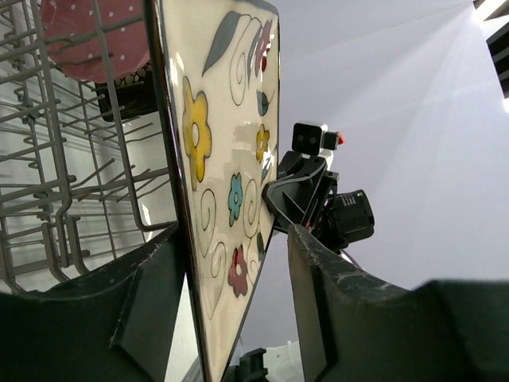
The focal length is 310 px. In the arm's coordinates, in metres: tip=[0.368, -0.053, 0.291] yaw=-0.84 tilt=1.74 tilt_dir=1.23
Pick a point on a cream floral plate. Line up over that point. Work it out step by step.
Cream floral plate: at (219, 44)
Where the gripper would land: (209, 237)
Offset right in the image: about -0.082 m, after correcting for the viewing angle (in raw pixels, the point is right of the landing spot)
Offset up in the image: about 0.029 m
Image right, in the arm's axes = (cos(yaw), sin(yaw)) = (cos(-0.84), sin(-0.84)) = (0.667, -0.745)
Image up, in the arm's axes = (-sin(yaw), cos(yaw)) = (0.745, 0.667)
Move = offset right * image right + offset up * image up = -0.082 * (0.667, -0.745) + 0.029 * (0.745, 0.667) = (-0.033, 0.080) m
New position = tip + move = (0.368, -0.053) + (-0.033, 0.080) = (0.335, 0.027) m
Length of the move = sqrt((-0.033)^2 + 0.080^2) = 0.087 m
Lined up before moving (within 0.02 m)? 0.087 >= 0.02, so no
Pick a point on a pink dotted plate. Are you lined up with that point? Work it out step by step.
Pink dotted plate: at (66, 17)
Where the gripper would land: (209, 237)
Offset right in the image: about -0.220 m
Offset up in the image: about 0.341 m
Image right, in the arm's axes = (cos(yaw), sin(yaw)) = (cos(-0.84), sin(-0.84)) = (0.667, -0.745)
Image up, in the arm's axes = (-sin(yaw), cos(yaw)) = (0.745, 0.667)
Move = offset right * image right + offset up * image up = -0.220 * (0.667, -0.745) + 0.341 * (0.745, 0.667) = (0.107, 0.391) m
New position = tip + move = (0.368, -0.053) + (0.107, 0.391) = (0.475, 0.338) m
Length of the move = sqrt(0.107^2 + 0.391^2) = 0.405 m
Lined up (within 0.02 m)? 0.405 >= 0.02, so no
